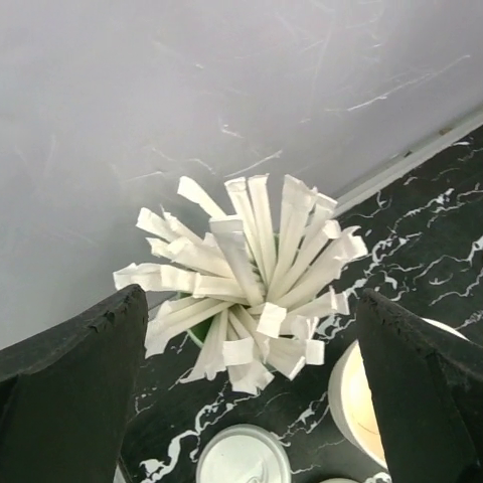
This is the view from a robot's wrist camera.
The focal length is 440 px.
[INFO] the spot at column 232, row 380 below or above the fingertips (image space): below
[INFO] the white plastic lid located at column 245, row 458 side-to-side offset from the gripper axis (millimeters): 9 to the left
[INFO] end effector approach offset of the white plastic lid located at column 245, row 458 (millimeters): 26
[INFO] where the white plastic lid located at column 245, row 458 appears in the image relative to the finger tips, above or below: below
